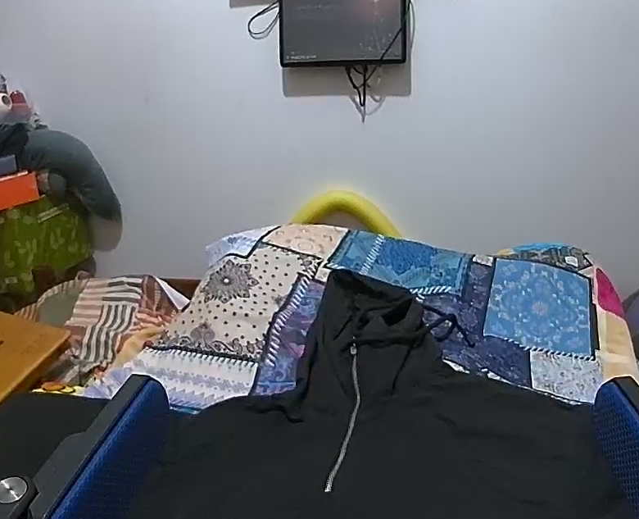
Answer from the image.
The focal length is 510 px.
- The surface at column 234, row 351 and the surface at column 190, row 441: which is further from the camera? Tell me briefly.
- The surface at column 234, row 351 is further.
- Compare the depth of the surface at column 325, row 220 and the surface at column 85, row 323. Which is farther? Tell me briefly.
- The surface at column 325, row 220 is farther.
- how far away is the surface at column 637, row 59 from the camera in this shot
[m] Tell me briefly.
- Close to 1.29 meters.
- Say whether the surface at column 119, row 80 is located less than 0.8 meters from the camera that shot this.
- no
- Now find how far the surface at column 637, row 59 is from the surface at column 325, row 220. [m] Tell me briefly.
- Somewhere around 1.18 meters.
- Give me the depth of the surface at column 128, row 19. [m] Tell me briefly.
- It's 1.56 meters away.
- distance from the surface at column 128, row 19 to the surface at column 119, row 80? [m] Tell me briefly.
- It comes to 0.23 meters.
